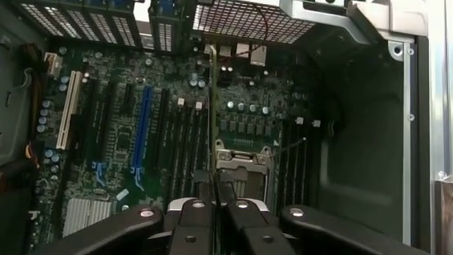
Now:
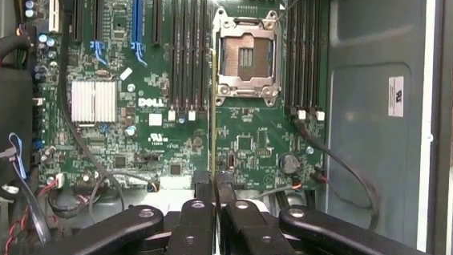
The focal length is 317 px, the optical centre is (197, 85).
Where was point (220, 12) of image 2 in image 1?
[218, 143]
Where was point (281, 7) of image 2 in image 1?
[275, 143]
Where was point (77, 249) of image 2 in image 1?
on the gripper
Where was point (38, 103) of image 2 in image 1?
[32, 217]
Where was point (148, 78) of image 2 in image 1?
[143, 200]
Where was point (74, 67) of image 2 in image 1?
[73, 183]
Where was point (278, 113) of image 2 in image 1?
hidden
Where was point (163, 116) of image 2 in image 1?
hidden
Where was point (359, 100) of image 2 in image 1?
hidden
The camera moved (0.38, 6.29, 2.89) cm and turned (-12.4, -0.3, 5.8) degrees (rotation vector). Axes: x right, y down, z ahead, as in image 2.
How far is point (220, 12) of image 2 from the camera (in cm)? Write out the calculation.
In image 1: (218, 143)
Lens distortion: small
With the camera's turn undone = (218, 143) rotated by (12.4, 0.3, -5.8) degrees = (222, 71)
Parallax in y = 71 − 12 = 59 px
Pixels from centre = 71 − 85 = -14 px
Depth = (focal length × move down − pixels from centre × move ahead) / parallax = (317 × 6.29 − (-14) × 2.89) / 59 = (1993.93 − (-40.46)) / 59 = 2034.39 / 59 = 34.5 cm
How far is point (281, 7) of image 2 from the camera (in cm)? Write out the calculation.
In image 1: (275, 143)
Lens distortion: small
With the camera's turn undone = (275, 143) rotated by (12.4, 0.3, -5.8) degrees = (278, 66)
Parallax in y = 66 − 7 = 59 px
Pixels from centre = 66 − 85 = -19 px
Depth = (focal length × move down − pixels from centre × move ahead) / parallax = (317 × 6.29 − (-19) × 2.89) / 59 = (1993.93 − (-54.91)) / 59 = 2048.84 / 59 = 34.7 cm
